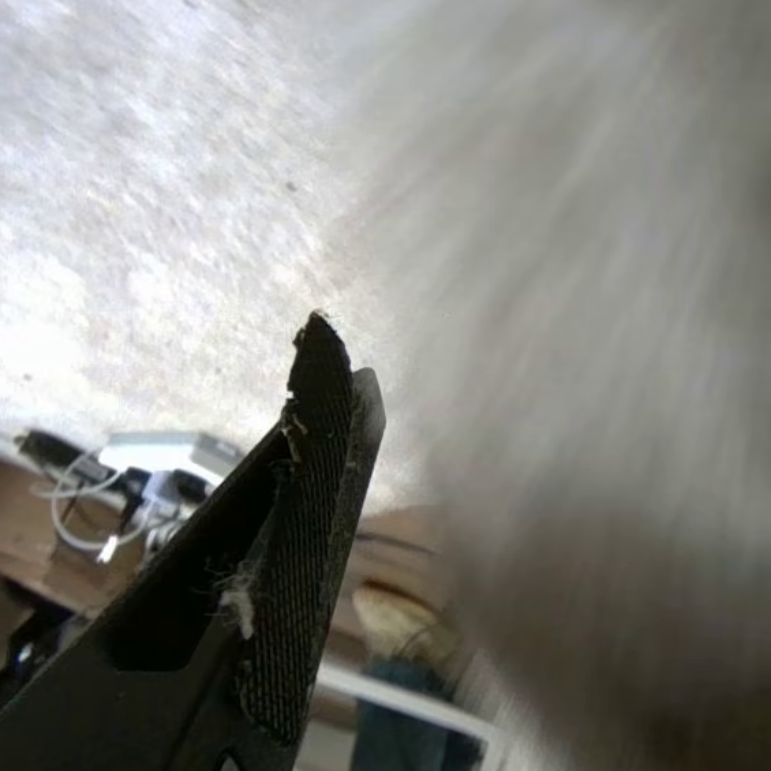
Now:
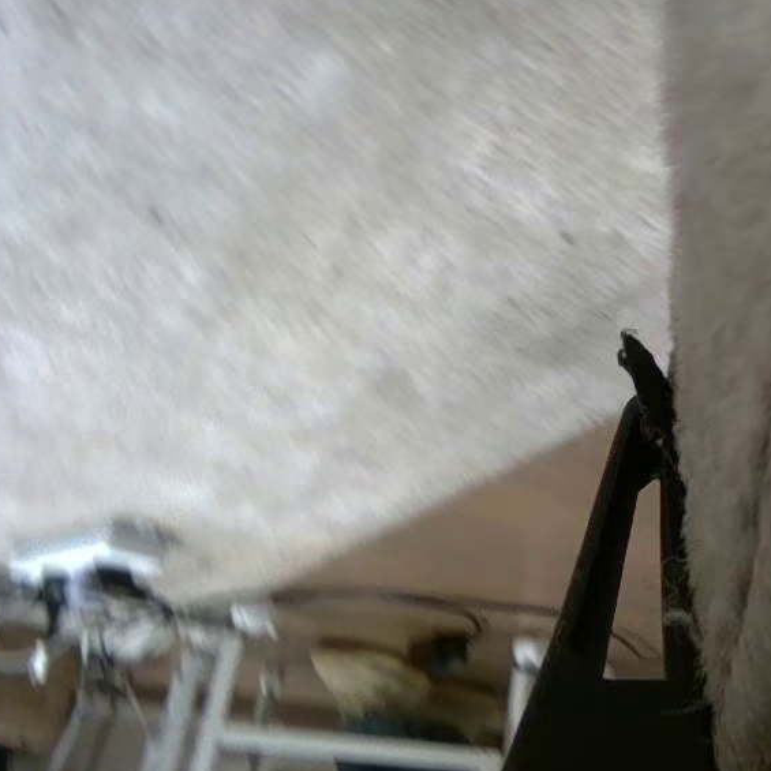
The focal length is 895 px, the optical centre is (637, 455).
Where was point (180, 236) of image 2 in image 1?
[310, 210]
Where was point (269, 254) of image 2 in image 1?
[387, 241]
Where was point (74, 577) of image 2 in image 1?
[155, 478]
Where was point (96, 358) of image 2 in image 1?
[213, 295]
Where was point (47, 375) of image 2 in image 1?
[166, 300]
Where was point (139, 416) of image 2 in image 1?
[241, 352]
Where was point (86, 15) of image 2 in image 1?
[265, 10]
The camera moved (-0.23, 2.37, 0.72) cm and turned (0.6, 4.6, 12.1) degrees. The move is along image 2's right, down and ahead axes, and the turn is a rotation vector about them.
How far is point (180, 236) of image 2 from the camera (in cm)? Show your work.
In image 1: (310, 210)
Lens distortion: small
Without the rotation = (310, 210) rotated by (-0.6, -4.6, -12.1) degrees = (182, 295)
Disparity in y = 295 − 236 = 59 px
Pixels from centre = 295 − 455 = -160 px
Depth = (focal length × move down − pixels from centre × move ahead) / disparity = (895 × 2.37 − (-160) × 0.72) / 59 = (2121.15 − (-115.2)) / 59 = 2236.35 / 59 = 37.9 cm
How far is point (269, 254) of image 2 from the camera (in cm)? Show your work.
In image 1: (387, 241)
Lens distortion: small
Without the rotation = (387, 241) rotated by (-0.6, -4.6, -12.1) degrees = (269, 311)
Disparity in y = 311 − 254 = 57 px
Pixels from centre = 311 − 455 = -144 px
Depth = (focal length × move down − pixels from centre × move ahead) / disparity = (895 × 2.37 − (-144) × 0.72) / 57 = (2121.15 − (-103.68)) / 57 = 2224.83 / 57 = 39.0 cm
